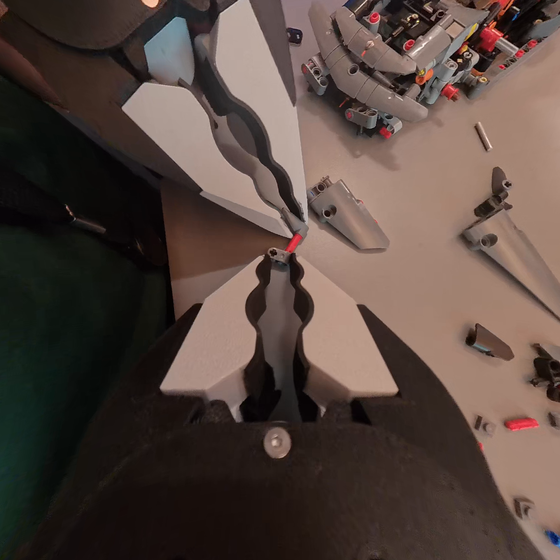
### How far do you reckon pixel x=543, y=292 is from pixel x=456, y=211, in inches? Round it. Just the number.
3

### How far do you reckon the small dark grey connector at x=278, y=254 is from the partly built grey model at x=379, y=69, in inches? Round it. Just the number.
5

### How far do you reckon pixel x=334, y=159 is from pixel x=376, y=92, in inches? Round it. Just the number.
2

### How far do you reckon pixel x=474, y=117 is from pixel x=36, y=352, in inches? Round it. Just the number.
12

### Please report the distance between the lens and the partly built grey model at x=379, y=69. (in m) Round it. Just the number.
0.15

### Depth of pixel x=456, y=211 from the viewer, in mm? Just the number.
163

